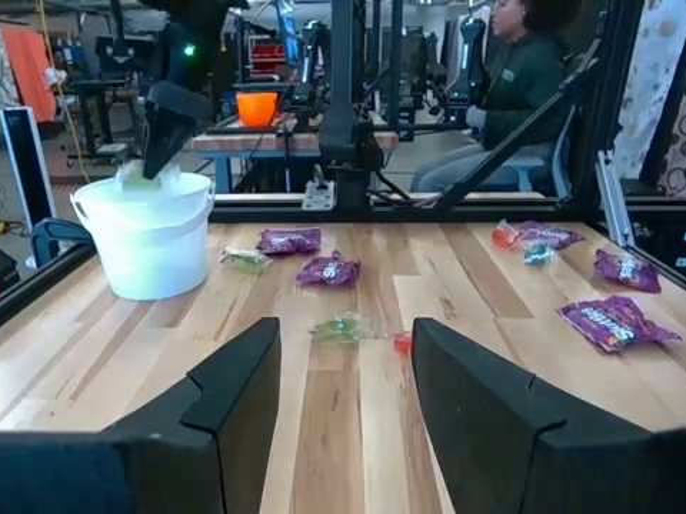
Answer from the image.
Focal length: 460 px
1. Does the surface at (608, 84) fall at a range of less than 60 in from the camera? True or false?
true
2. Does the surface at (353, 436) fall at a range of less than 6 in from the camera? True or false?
false
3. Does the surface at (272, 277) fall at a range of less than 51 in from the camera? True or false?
true
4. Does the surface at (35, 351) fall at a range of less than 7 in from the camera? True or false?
false
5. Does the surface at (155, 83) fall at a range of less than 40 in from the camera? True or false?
true
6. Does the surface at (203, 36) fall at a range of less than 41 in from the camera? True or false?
true
